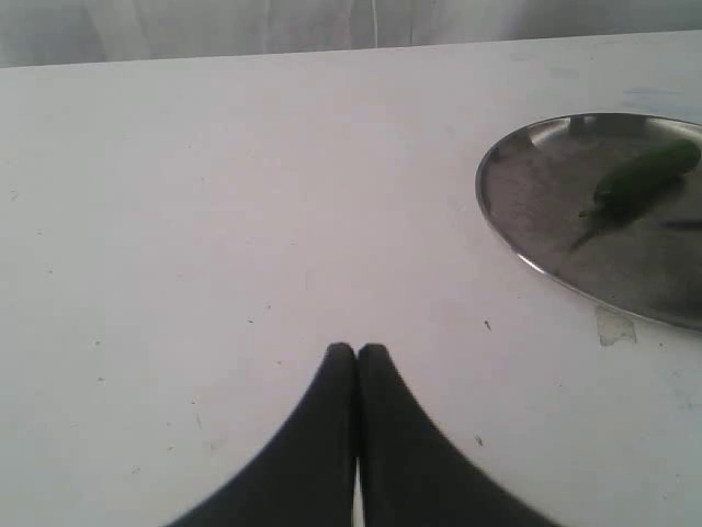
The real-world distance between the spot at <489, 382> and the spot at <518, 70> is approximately 18.4 inches.
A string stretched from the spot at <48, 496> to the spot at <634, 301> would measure 12.4 inches.
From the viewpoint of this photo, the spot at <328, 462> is 2.9 inches away.
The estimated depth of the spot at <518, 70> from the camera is 25.0 inches.
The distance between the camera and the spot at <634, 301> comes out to 12.5 inches.
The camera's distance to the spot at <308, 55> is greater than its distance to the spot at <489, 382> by 16.7 inches.
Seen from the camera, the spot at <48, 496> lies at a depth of 9.2 inches.
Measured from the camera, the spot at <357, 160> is 18.5 inches away.
